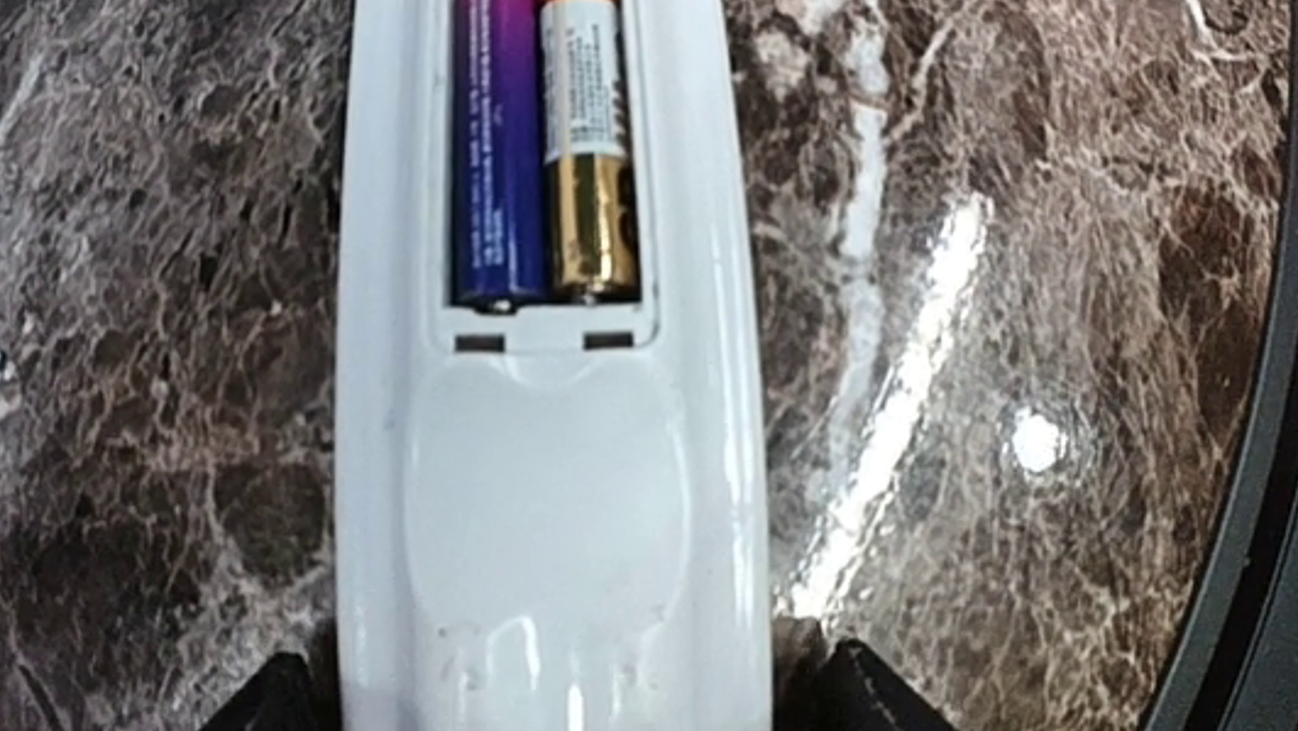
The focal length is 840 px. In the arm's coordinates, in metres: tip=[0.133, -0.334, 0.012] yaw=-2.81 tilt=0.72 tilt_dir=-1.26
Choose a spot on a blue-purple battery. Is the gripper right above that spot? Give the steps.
Blue-purple battery: pixel (499, 150)
Going straight down, the gripper lands at: (571, 695)
Error right in the image ≈ -0.008 m
Error up in the image ≈ 0.064 m
Image right, in the arm's axes = (cos(yaw), sin(yaw)) = (cos(-2.81), sin(-2.81)) = (-0.946, -0.326)
Image up, in the arm's axes = (-sin(yaw), cos(yaw)) = (0.326, -0.946)
Move = error right * image right + error up * image up = -0.008 * (-0.946, -0.326) + 0.064 * (0.326, -0.946) = (0.028, -0.058) m
New position = tip + move = (0.133, -0.334) + (0.028, -0.058) = (0.161, -0.392) m
Length of the move = sqrt(0.028^2 + (-0.058)^2) = 0.064 m
Lined up (within 0.02 m)? 0.064 >= 0.02, so no
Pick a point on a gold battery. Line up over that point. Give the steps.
Gold battery: pixel (597, 270)
Going straight down, the gripper lands at: (571, 695)
Error right in the image ≈ 0.002 m
Error up in the image ≈ 0.050 m
Image right, in the arm's axes = (cos(yaw), sin(yaw)) = (cos(-2.81), sin(-2.81)) = (-0.946, -0.326)
Image up, in the arm's axes = (-sin(yaw), cos(yaw)) = (0.326, -0.946)
Move = error right * image right + error up * image up = 0.002 * (-0.946, -0.326) + 0.050 * (0.326, -0.946) = (0.014, -0.048) m
New position = tip + move = (0.133, -0.334) + (0.014, -0.048) = (0.147, -0.382) m
Length of the move = sqrt(0.014^2 + (-0.048)^2) = 0.050 m
Lined up before the move (within 0.02 m)? 0.050 >= 0.02, so no
